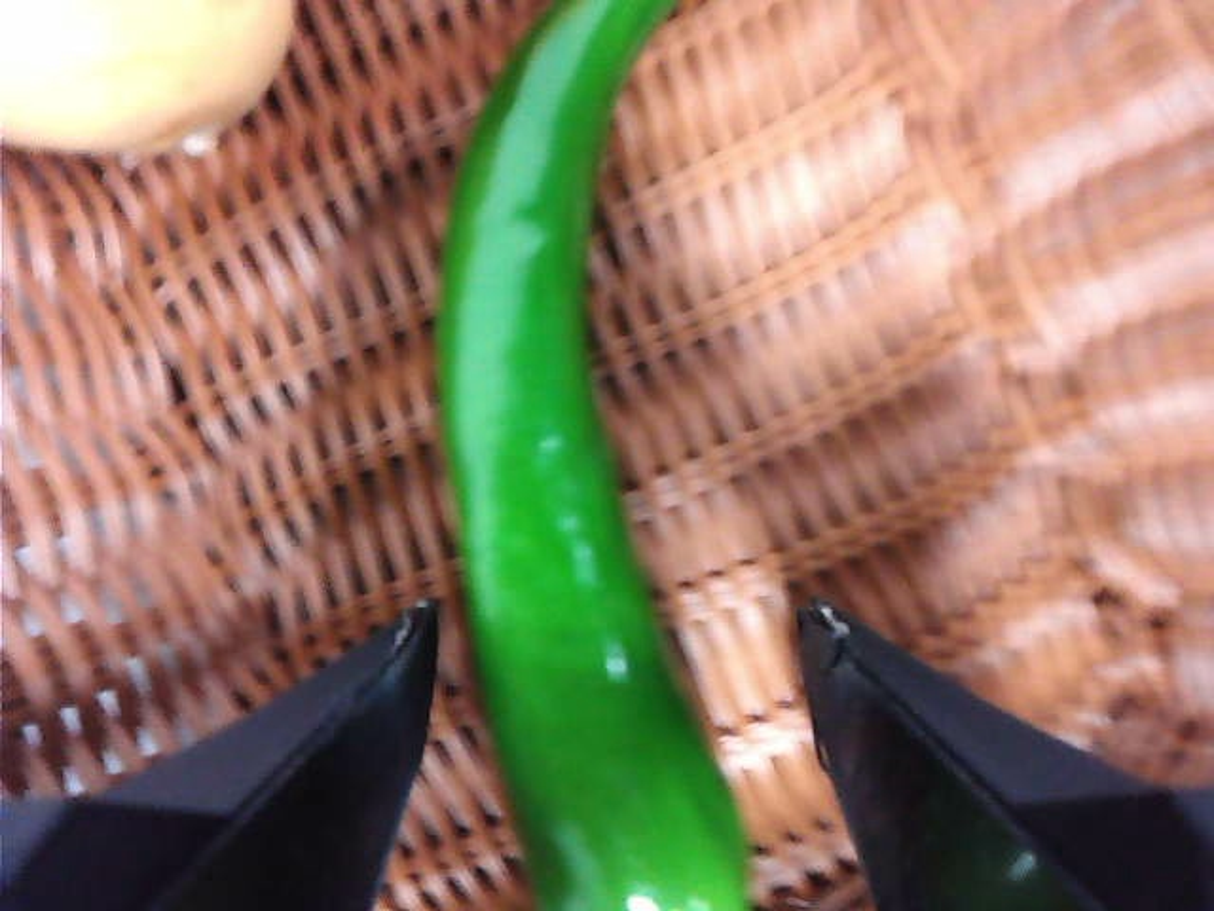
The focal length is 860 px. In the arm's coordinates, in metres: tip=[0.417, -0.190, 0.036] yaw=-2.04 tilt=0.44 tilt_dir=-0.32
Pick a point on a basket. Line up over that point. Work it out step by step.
Basket: at (909, 378)
Going straight down, the gripper lands at: (620, 631)
Error right in the picture ~ 0.047 m
Error up in the picture ~ 0.040 m
Picture right, in the arm's axes = (cos(yaw), sin(yaw)) = (cos(-2.04), sin(-2.04)) = (-0.452, -0.892)
Picture up, in the arm's axes = (-sin(yaw), cos(yaw)) = (0.892, -0.452)
Move = error right * picture right + error up * picture up = 0.047 * (-0.452, -0.892) + 0.040 * (0.892, -0.452) = (0.014, -0.060) m
Goal = tip + move = (0.417, -0.190) + (0.014, -0.060) = (0.431, -0.250) m
Length of the move = sqrt(0.014**2 + (-0.060)**2) = 0.062 m
Lined up to begin with (within 0.02 m)? 0.062 >= 0.02, so no
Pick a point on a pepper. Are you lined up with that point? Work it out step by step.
Pepper: at (552, 551)
Going straight down, the gripper lands at: (620, 631)
Error right in the picture ~ -0.008 m
Error up in the picture ~ 0.013 m
Picture right, in the arm's axes = (cos(yaw), sin(yaw)) = (cos(-2.04), sin(-2.04)) = (-0.452, -0.892)
Picture up, in the arm's axes = (-sin(yaw), cos(yaw)) = (0.892, -0.452)
Move = error right * picture right + error up * picture up = -0.008 * (-0.452, -0.892) + 0.013 * (0.892, -0.452) = (0.015, 0.001) m
Goal = tip + move = (0.417, -0.190) + (0.015, 0.001) = (0.432, -0.189) m
Length of the move = sqrt(0.015**2 + 0.001**2) = 0.015 m
Lined up (within 0.02 m)? 0.015 < 0.02, so yes
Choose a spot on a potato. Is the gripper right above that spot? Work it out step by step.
Potato: at (135, 69)
Going straight down, the gripper lands at: (620, 631)
Error right in the picture ~ -0.055 m
Error up in the picture ~ 0.072 m
Picture right, in the arm's axes = (cos(yaw), sin(yaw)) = (cos(-2.04), sin(-2.04)) = (-0.452, -0.892)
Picture up, in the arm's axes = (-sin(yaw), cos(yaw)) = (0.892, -0.452)
Move = error right * picture right + error up * picture up = -0.055 * (-0.452, -0.892) + 0.072 * (0.892, -0.452) = (0.089, 0.017) m
Goal = tip + move = (0.417, -0.190) + (0.089, 0.017) = (0.506, -0.173) m
Length of the move = sqrt(0.089**2 + 0.017**2) = 0.091 m
Lined up (within 0.02 m)? 0.091 >= 0.02, so no
